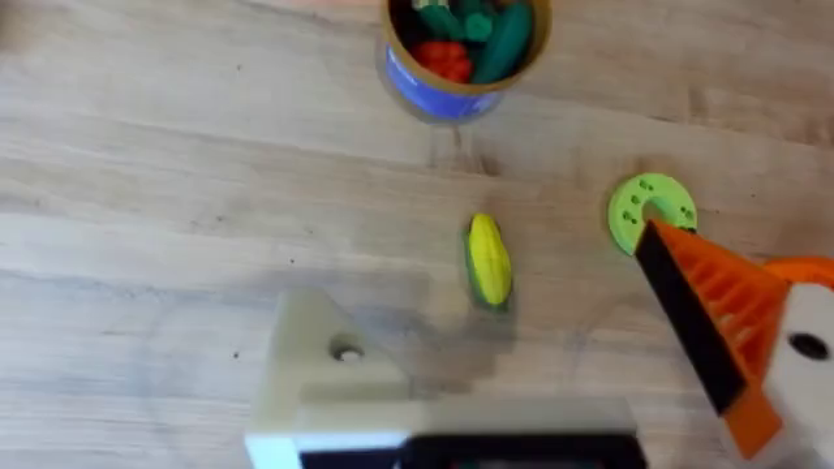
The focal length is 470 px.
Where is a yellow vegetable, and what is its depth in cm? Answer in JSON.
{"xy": [489, 258], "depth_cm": 42.2}
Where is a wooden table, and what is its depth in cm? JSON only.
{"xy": [158, 196], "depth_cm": 40.7}
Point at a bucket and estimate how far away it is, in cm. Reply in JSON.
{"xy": [447, 86], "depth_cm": 39.7}
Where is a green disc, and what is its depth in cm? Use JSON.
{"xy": [648, 206], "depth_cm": 48.4}
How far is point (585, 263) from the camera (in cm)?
47.3
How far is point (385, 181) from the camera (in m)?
0.451
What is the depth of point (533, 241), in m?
0.467
